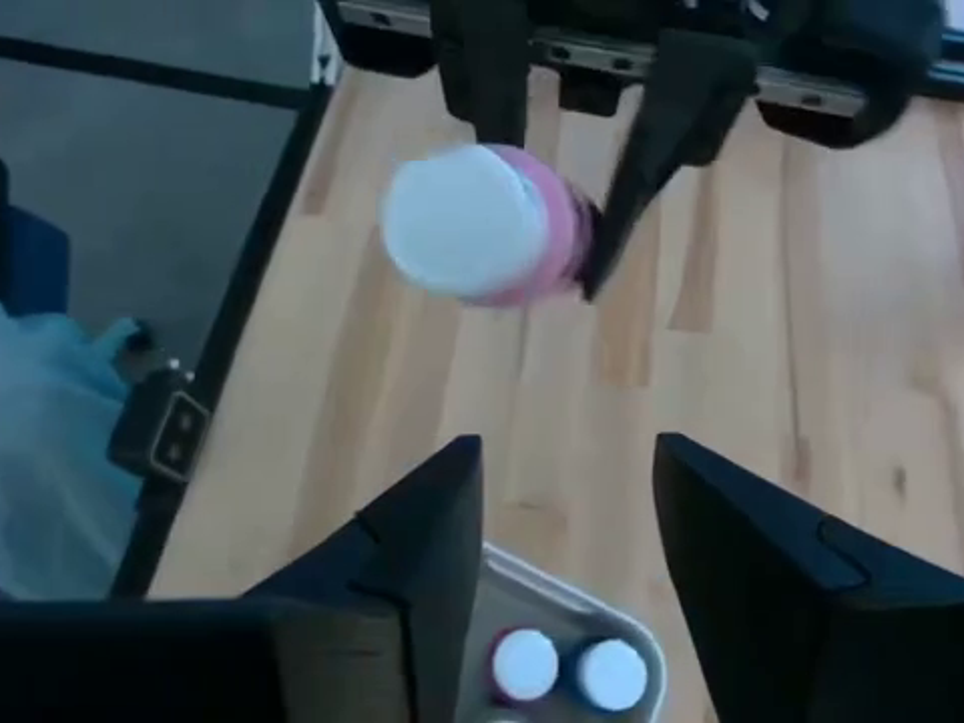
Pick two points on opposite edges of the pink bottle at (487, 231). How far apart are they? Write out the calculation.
Physical span ≈ 2.9 cm
Edge pixels: (487, 145), (487, 306)
Apparent span = 306 - 145 = 161 px
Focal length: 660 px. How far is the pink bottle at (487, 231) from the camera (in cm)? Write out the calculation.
Distance = focal length · physical span / apparent span = 660 · 2.9 / 161 = 11.9 cm
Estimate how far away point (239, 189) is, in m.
1.494
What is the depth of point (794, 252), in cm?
50.2
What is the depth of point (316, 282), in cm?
45.7
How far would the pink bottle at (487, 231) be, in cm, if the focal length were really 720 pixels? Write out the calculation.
Distance = focal length · physical span / apparent span = 720 · 2.9 / 161 = 13.0 cm
